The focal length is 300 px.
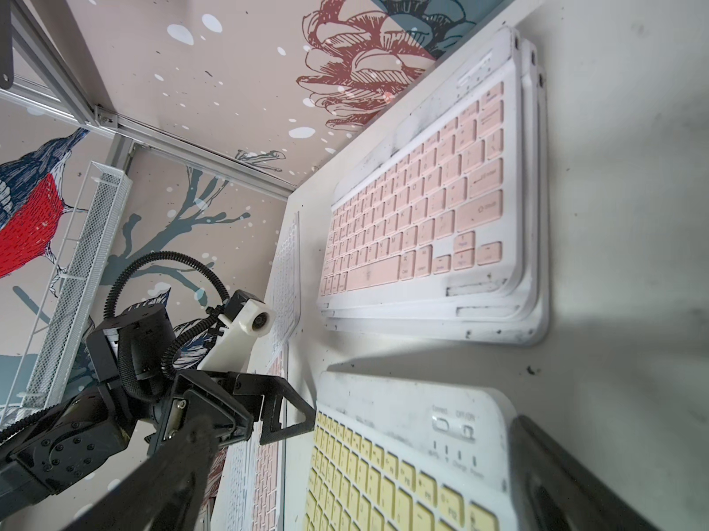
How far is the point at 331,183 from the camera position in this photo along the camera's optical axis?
45.5 centimetres

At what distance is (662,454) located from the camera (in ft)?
0.307

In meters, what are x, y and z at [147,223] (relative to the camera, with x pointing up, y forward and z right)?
(0.088, 0.675, -0.461)

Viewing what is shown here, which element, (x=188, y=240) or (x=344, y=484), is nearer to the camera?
(x=344, y=484)

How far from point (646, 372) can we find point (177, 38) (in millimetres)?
535

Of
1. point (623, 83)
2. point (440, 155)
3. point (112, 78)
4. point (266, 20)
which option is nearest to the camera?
point (623, 83)

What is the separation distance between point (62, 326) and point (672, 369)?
828 mm

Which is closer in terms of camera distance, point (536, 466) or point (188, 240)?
point (536, 466)

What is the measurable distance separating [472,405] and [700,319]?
76 millimetres

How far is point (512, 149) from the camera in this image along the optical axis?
15.0 centimetres

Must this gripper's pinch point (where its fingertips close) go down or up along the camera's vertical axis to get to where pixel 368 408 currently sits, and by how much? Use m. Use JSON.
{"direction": "down", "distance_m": 0.040}

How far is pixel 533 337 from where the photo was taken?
0.435ft

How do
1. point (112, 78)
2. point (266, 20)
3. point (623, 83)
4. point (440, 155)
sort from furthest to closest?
point (112, 78) → point (266, 20) → point (440, 155) → point (623, 83)

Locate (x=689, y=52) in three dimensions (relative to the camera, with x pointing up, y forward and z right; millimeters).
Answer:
(75, 110, 127)

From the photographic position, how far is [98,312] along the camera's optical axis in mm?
641

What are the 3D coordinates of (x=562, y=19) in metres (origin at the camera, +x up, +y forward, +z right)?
(0.128, 0.163, 0.117)

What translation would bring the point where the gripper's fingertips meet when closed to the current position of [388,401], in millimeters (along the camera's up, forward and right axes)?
(-27, 85, 19)

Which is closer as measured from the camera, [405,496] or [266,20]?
[405,496]

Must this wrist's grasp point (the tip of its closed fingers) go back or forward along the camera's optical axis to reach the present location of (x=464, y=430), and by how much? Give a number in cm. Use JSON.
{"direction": "forward", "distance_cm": 2.5}

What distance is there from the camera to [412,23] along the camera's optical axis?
284 mm

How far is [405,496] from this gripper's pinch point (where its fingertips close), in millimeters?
78

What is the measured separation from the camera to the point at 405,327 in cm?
21.5

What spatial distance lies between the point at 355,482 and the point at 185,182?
0.716 meters

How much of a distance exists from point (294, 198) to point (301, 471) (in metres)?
0.493

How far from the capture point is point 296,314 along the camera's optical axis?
1.478 ft

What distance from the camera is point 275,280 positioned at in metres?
0.622

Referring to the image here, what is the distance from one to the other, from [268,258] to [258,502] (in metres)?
0.504
